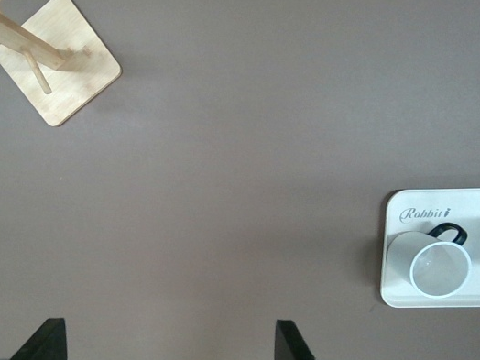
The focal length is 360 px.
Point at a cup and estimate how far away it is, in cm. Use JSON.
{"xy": [434, 265], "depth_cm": 63.6}
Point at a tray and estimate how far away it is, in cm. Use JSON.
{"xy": [414, 210], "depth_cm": 62.9}
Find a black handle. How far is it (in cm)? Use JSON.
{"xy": [447, 226], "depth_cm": 61.8}
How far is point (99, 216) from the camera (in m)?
0.651
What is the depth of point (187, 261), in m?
0.661
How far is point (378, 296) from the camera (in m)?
0.662
